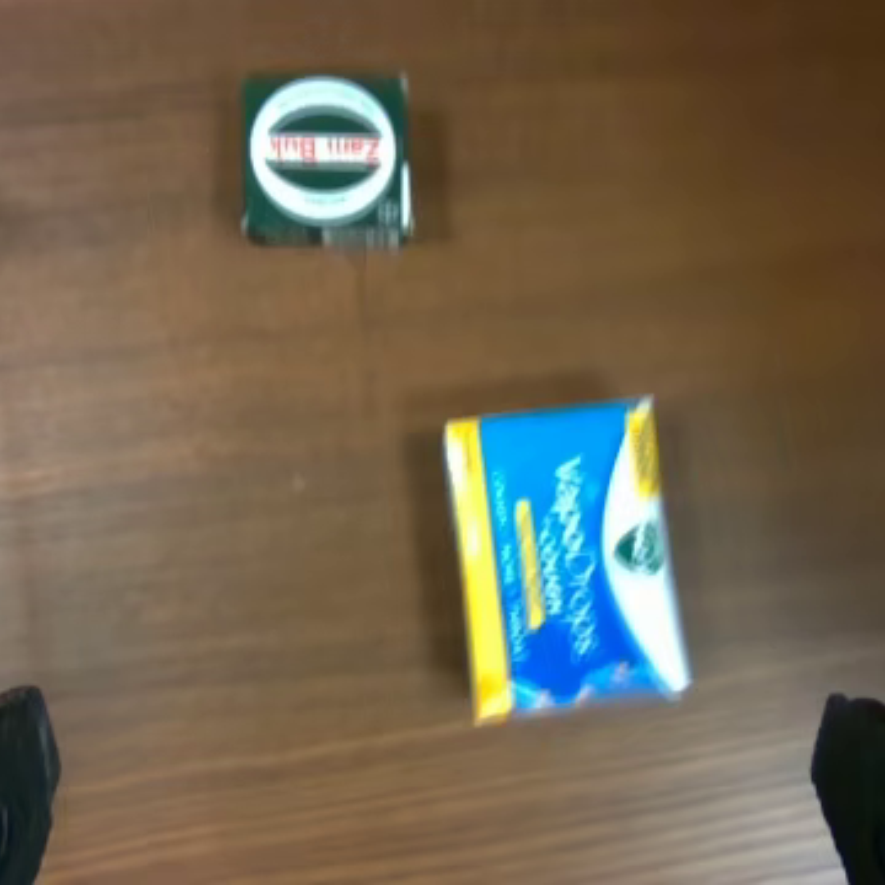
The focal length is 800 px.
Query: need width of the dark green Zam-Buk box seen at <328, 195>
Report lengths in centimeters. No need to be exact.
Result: Just about 6 cm.
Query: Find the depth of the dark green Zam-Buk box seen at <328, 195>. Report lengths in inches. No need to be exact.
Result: 12 in.
